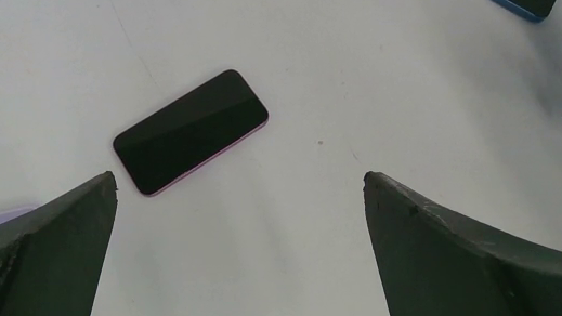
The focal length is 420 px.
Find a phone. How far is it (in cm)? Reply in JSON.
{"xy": [208, 120], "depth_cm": 42.3}
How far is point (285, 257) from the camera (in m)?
0.385
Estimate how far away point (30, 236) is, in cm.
9.1
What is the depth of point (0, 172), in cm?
40.2
